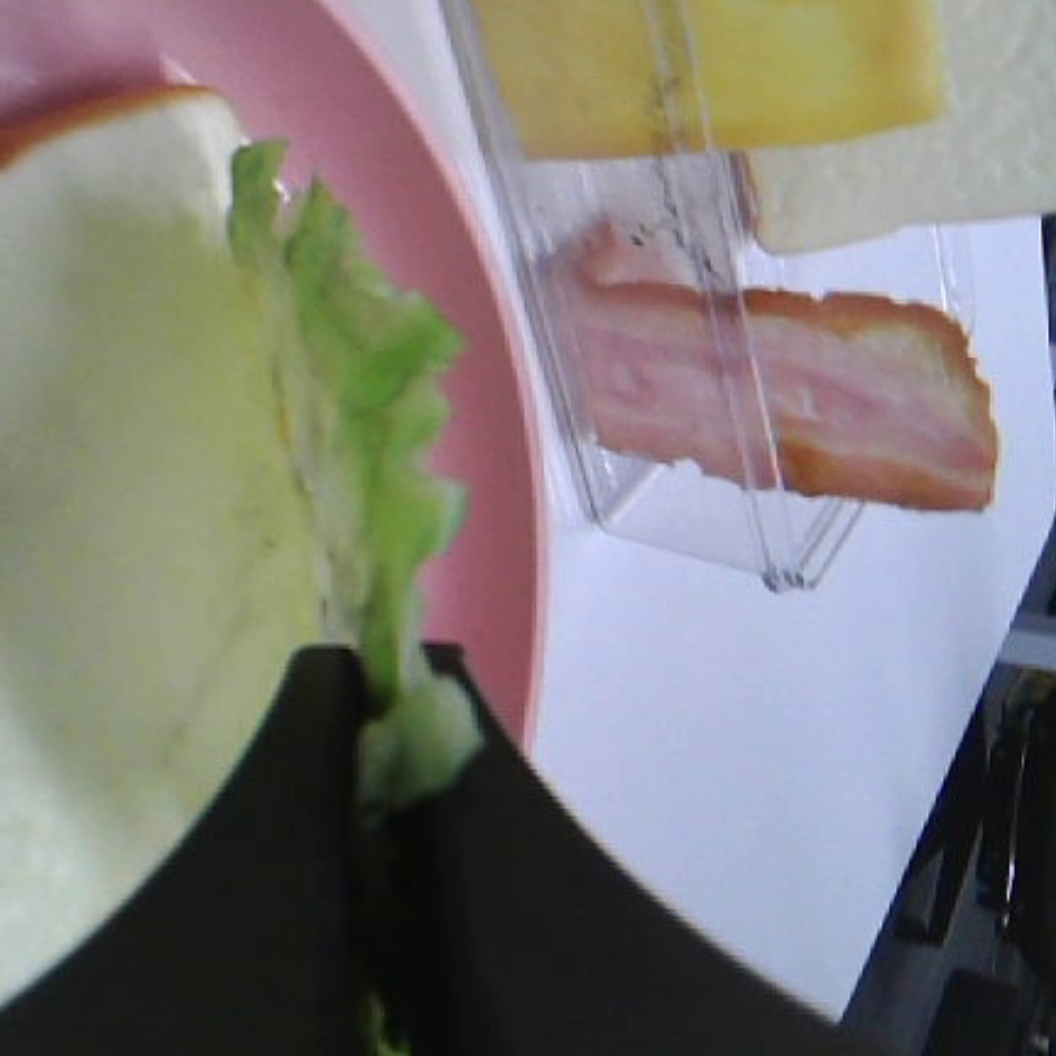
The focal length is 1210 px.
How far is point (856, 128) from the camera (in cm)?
20.3
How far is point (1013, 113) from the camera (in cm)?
28.4
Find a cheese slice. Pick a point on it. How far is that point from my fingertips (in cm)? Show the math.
Where the fingertips would meet: pixel (367, 732), depth ≈ 12.1 cm
Cheese slice: pixel (804, 8), depth ≈ 19.7 cm
Forward = object depth − fingertip depth = 19.7 − 12.1 = 7.6 cm
Right of the fingertips ≈ 7.1 cm
Down from the fingertips ≈ -9.7 cm
Distance = √(forward² + right² + down²) = √(7.6² + 7.1² + (-9.7)²) = 14.2 cm
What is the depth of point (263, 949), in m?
0.069
